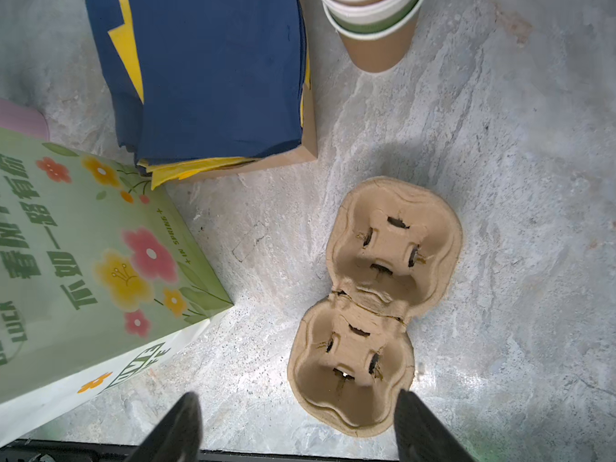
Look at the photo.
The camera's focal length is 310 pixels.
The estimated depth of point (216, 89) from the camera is 346 millimetres.
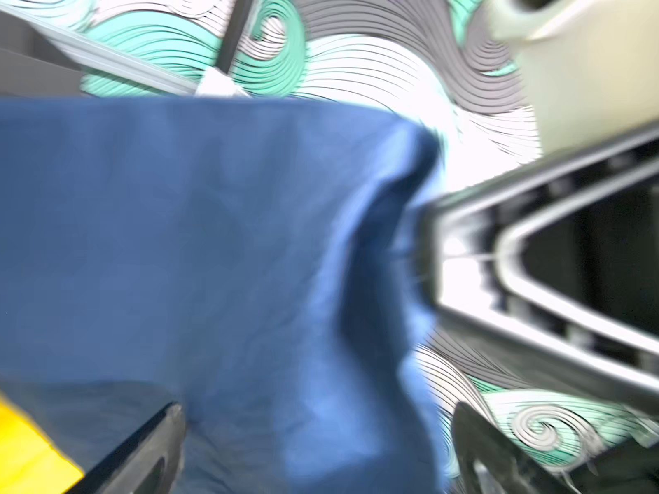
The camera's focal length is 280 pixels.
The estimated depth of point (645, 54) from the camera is 82 millimetres.
